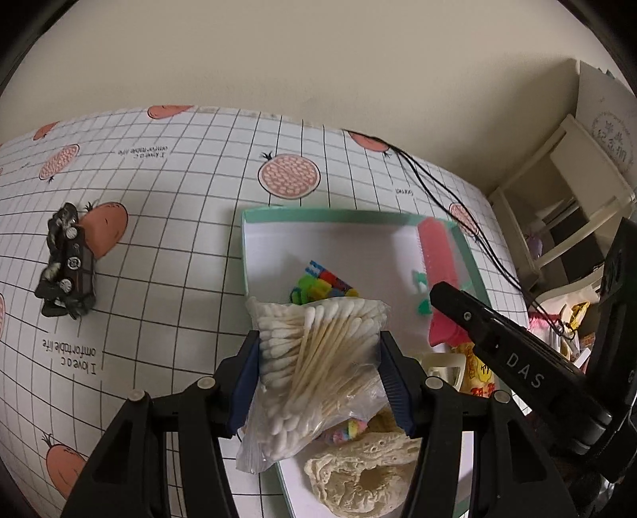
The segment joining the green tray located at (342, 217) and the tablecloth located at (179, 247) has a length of 5 inches.
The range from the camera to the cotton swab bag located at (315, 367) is 4 inches.
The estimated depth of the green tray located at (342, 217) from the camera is 8 inches.
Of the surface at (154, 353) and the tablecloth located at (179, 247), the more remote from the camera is the tablecloth located at (179, 247).
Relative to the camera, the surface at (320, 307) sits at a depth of 5 inches.
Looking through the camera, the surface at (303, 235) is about 8 inches away.
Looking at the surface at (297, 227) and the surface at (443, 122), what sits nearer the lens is the surface at (297, 227).
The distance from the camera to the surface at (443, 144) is 14 inches.
